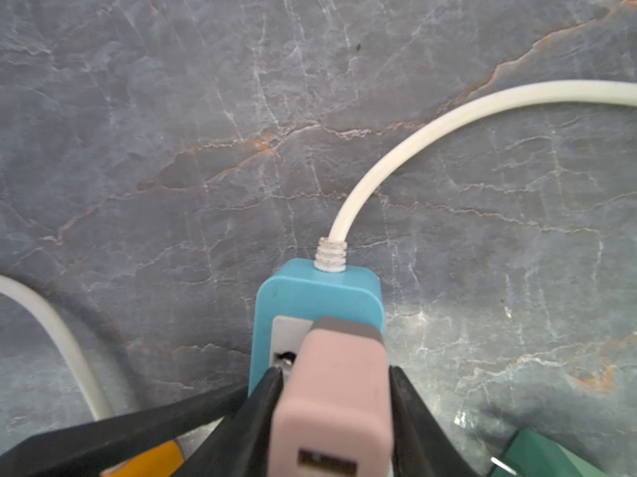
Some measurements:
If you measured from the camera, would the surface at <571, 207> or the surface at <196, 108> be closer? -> surface at <571, 207>
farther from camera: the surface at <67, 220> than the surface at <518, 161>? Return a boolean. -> True
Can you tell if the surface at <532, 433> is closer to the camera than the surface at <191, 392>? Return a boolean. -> True
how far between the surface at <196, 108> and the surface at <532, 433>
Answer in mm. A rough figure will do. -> 211
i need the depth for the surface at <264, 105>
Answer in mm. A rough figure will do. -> 126
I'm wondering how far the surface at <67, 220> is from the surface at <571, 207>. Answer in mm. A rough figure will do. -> 246
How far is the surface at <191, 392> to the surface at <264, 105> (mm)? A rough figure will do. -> 144
